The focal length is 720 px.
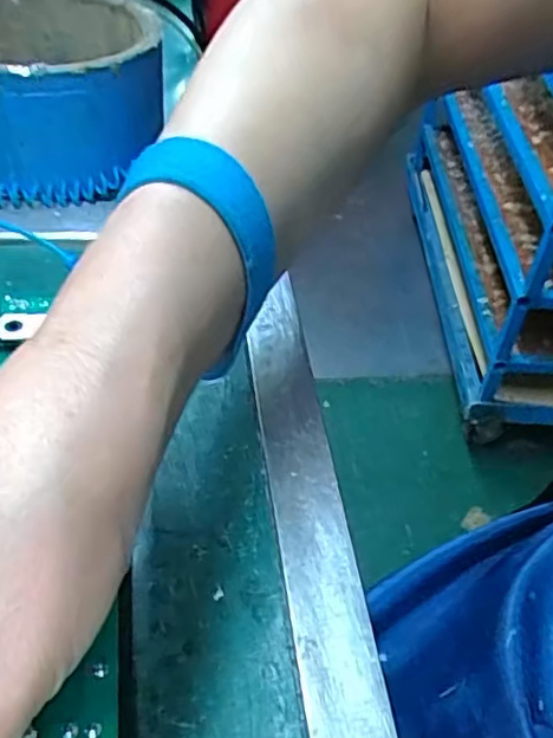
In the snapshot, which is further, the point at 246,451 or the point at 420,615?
the point at 420,615

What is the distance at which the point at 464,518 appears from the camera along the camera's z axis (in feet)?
4.009

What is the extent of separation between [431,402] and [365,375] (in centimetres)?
17.5

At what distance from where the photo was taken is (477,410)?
121.8cm

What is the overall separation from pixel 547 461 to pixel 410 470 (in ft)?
0.836

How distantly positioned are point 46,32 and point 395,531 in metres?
0.936

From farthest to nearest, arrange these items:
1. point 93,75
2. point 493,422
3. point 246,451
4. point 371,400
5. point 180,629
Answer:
point 371,400 → point 493,422 → point 93,75 → point 246,451 → point 180,629

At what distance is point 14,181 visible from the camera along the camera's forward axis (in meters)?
0.359

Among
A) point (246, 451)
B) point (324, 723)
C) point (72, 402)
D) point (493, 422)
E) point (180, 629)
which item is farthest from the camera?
point (493, 422)

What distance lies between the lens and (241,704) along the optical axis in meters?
0.194

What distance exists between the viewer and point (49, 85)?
0.336 meters

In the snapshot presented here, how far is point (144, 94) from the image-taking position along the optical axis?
1.211 ft

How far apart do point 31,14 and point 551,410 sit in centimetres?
105.7

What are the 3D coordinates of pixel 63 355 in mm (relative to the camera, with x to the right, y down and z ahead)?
(-43, -2, 146)

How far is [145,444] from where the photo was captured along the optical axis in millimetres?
147

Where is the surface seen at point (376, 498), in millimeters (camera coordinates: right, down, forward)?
(174, 227, 1233)

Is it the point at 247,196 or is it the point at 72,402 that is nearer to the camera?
the point at 72,402

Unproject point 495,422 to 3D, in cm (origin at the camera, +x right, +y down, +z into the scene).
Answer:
(37.9, 9.6, 124.4)

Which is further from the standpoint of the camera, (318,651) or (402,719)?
(402,719)

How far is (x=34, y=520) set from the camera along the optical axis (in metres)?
0.123

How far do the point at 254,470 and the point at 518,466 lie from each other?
115.6 cm

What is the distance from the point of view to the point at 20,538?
4.76 inches
